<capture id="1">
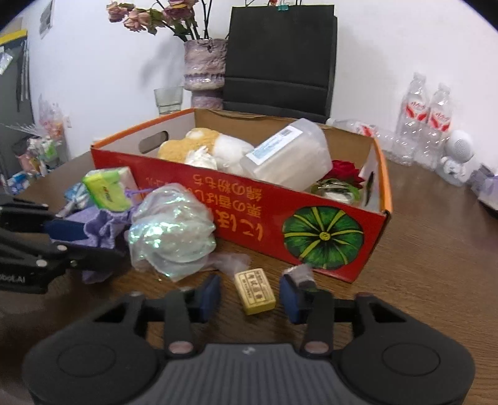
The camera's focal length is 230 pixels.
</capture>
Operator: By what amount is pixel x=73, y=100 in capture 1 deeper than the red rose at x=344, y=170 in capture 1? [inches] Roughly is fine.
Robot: around 29in
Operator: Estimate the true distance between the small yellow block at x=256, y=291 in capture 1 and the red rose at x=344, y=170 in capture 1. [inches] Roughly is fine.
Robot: around 7in
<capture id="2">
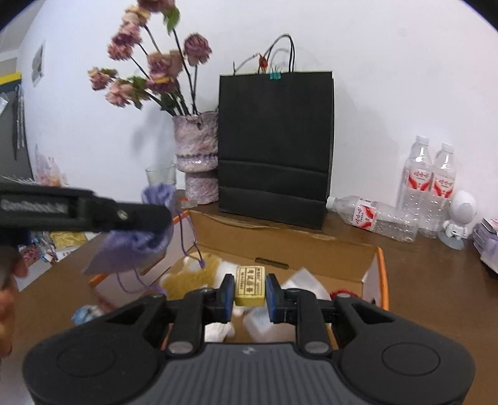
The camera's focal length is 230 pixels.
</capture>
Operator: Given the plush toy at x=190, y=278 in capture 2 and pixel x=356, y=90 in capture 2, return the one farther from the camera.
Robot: pixel x=356, y=90 in capture 2
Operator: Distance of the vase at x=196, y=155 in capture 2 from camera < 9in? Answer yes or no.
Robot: no
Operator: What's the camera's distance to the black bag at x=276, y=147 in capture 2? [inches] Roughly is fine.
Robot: around 18in
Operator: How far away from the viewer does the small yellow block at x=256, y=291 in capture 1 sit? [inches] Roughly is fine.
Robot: around 6in
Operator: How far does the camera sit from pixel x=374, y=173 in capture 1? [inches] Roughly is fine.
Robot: around 9in
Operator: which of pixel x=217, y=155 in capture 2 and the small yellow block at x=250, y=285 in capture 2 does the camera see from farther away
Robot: pixel x=217, y=155 in capture 2
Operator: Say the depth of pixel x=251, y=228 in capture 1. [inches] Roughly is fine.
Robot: around 7in
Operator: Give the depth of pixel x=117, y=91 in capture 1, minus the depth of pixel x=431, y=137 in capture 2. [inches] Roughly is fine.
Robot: 16in
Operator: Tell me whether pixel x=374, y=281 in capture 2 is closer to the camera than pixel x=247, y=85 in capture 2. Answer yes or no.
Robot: yes
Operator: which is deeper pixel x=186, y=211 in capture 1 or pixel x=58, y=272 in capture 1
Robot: pixel x=186, y=211 in capture 1
